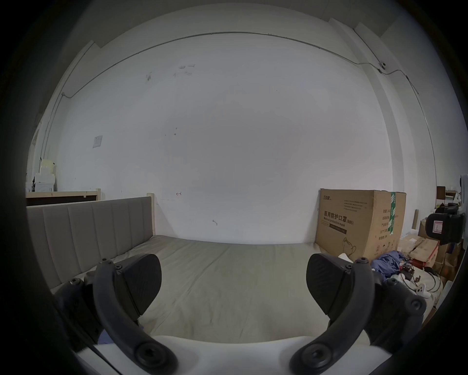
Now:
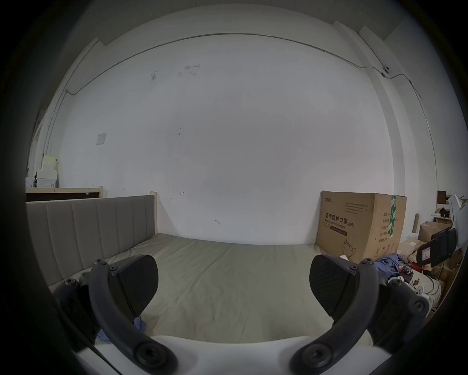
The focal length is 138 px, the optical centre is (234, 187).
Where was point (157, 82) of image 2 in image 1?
[152, 83]
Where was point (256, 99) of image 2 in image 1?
[252, 97]
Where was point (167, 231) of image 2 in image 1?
[164, 232]
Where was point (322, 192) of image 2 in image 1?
[320, 190]
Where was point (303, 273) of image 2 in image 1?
[303, 272]
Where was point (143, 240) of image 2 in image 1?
[141, 242]
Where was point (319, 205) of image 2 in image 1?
[318, 203]
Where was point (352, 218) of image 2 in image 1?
[351, 216]
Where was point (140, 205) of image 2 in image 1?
[137, 207]
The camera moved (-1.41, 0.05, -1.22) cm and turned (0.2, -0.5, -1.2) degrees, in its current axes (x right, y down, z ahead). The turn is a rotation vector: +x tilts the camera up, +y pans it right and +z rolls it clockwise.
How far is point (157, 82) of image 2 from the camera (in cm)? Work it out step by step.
In image 1: (152, 83)
Lens distortion: too large to triangulate
Depth ≈ 118.5 cm
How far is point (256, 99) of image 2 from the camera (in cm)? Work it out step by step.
In image 1: (252, 97)
Lens distortion: too large to triangulate
Depth ≈ 113.2 cm
